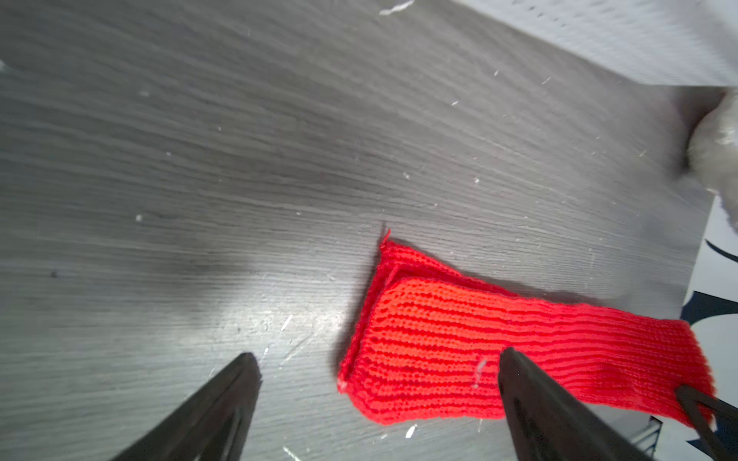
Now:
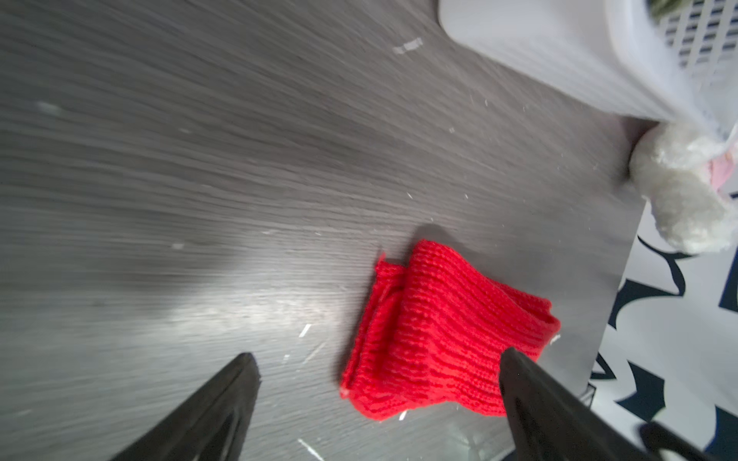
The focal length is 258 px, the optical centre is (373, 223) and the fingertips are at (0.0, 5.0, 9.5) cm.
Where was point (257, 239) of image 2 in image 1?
[226, 216]
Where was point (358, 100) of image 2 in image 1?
[340, 67]
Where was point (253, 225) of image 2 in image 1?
[222, 200]
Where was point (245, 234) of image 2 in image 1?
[211, 209]
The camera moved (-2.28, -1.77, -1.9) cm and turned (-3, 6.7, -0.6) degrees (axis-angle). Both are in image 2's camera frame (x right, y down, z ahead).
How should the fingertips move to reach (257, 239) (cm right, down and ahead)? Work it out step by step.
Match in image 1: (226, 216)
Lens distortion: small
Corrected for the turn = (226, 216) rotated by (3, -6.7, 0.6) degrees = (183, 200)
Shift in x = 183 − 257 = -74 px
Pixels from centre = 183 − 373 = -190 px
Depth = (focal length × move right − pixels from centre × move ahead) / shift = (258 × (-2.28) − (-190) × (-1.9)) / (-74) = (-588.24 − 361) / (-74) = -949.24 / (-74) = 12.8 cm
Right of the camera = (x − centre x) × depth / focal length = (257 − 373) × 12.8 / 258 = -5.8 cm
Down from the camera = (y − centre y) × depth / focal length = (239 − 223) × 12.8 / 258 = 0.8 cm
Offset = (right, down, depth) − fingertips = (-5.8, 0.8, 12.8) − (0.0, 5.0, 9.5) = (-5.8, -4.2, 3.3) cm
Is that point where the fingertips would close? no
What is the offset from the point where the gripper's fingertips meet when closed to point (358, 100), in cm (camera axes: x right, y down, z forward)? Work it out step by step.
Match in image 1: (340, 67)
Lens distortion: small
Corrected for the turn = (340, 67) rotated by (3, -6.7, 0.6) degrees = (309, 44)
Shift in y = 44 − 100 = -56 px
Pixels from centre = 44 − 223 = -179 px
Depth = (focal length × move down − pixels from centre × move ahead) / shift = (258 × (-1.77) − (-179) × (-1.9)) / (-56) = (-456.66 − 340.1) / (-56) = -796.76 / (-56) = 14.2 cm
Right of the camera ≈ -0.8 cm
Down from the camera ≈ -6.3 cm
Offset = (right, down, depth) − fingertips = (-0.8, -6.3, 14.2) − (0.0, 5.0, 9.5) = (-0.8, -11.3, 4.7) cm
Is that point where the fingertips would close? no
